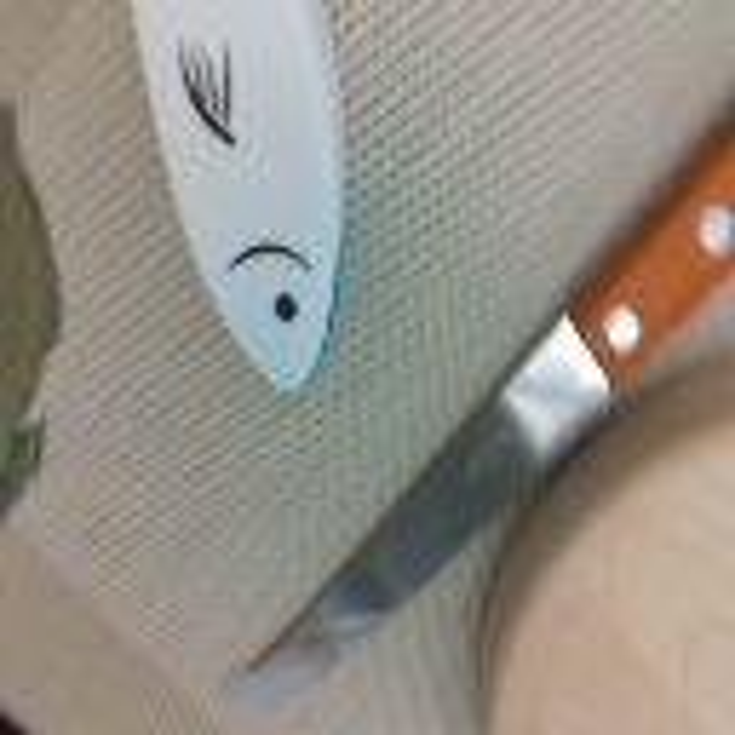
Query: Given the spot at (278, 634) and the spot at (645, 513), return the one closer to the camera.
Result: The spot at (645, 513)
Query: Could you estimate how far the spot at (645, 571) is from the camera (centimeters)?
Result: Roughly 17.0 centimeters
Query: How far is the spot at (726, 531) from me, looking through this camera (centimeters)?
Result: Roughly 16.6 centimeters
